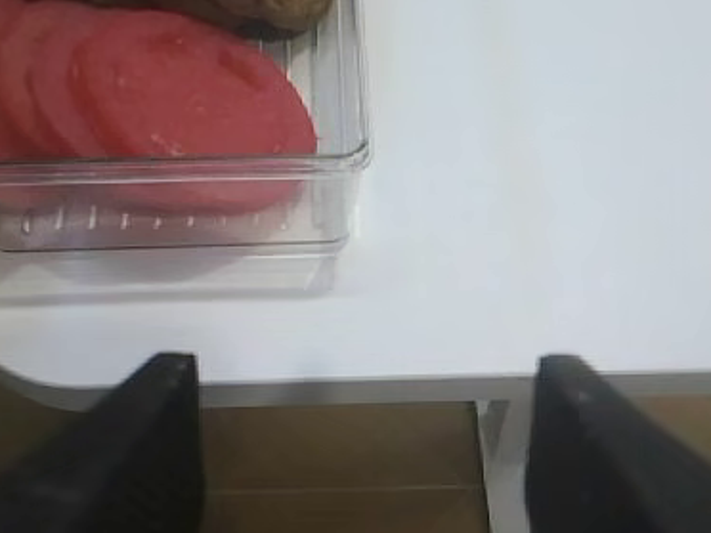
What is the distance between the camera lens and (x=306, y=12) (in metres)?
0.351

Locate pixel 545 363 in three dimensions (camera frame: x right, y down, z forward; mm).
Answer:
(23, 12, 115)

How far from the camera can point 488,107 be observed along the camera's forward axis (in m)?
0.355

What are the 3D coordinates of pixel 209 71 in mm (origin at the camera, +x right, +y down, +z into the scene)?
(-51, -68, 325)

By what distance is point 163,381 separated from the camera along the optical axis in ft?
0.352

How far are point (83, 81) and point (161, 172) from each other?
1.85 inches

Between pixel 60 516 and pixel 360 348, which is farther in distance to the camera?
pixel 360 348

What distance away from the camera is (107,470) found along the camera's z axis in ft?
0.285

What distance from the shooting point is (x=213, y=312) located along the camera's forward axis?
0.996ft

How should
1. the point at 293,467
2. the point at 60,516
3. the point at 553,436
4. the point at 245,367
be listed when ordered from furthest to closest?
the point at 293,467 → the point at 245,367 → the point at 553,436 → the point at 60,516

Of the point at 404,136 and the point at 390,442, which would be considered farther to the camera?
the point at 390,442

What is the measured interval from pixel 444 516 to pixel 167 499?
0.989 m

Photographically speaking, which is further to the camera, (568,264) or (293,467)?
(293,467)

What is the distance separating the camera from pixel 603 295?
1.013 feet

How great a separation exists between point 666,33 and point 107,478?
1.143ft

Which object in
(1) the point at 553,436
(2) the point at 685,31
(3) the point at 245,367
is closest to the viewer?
(1) the point at 553,436

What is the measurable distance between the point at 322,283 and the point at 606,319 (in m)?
0.094

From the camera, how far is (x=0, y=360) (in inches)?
11.56

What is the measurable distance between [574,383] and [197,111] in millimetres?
226

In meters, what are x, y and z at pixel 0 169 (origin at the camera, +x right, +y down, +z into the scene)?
(-0.102, -0.028, 0.272)

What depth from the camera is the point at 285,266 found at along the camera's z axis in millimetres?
313

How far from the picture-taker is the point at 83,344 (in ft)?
0.972

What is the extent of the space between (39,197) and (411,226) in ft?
0.401
